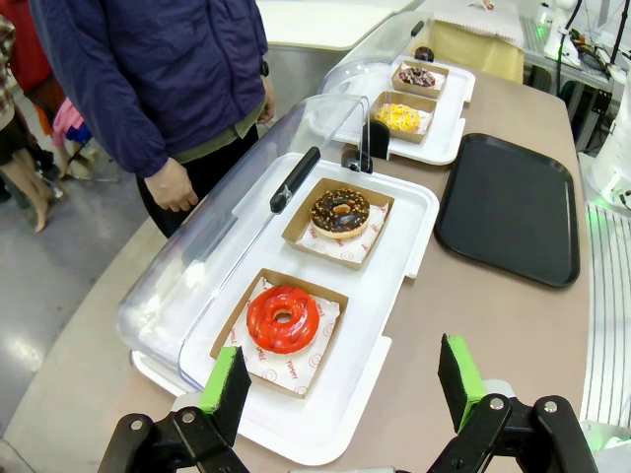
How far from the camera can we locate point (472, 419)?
0.091m

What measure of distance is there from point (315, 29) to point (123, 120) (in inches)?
37.05

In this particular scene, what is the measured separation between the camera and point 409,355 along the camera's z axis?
0.432 m

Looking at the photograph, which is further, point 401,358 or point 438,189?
point 438,189

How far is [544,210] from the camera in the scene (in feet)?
1.879

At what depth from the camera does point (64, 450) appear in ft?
3.642

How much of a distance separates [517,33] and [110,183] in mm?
2512

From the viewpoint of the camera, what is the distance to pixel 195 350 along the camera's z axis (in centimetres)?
43.5

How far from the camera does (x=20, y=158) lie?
1709 mm

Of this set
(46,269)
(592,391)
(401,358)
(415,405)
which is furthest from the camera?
(46,269)

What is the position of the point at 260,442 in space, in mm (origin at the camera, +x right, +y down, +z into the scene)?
(-61, 224, 352)

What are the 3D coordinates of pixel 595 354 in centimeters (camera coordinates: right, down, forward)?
(54.0, 21.6, 51.1)

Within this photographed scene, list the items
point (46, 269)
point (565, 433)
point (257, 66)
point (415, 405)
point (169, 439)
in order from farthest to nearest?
point (46, 269)
point (257, 66)
point (415, 405)
point (169, 439)
point (565, 433)

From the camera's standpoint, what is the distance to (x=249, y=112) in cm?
77.0

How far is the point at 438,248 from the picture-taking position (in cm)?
53.2

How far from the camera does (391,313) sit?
1.544 feet

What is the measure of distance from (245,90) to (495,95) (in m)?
0.650

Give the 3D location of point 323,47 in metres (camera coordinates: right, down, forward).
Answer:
(0.028, -0.644, 1.068)

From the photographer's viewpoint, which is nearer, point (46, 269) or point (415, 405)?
point (415, 405)

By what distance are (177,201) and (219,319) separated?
322mm

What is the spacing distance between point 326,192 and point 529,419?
1.648 ft

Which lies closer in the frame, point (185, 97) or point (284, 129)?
point (284, 129)

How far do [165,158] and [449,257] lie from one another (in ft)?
1.710
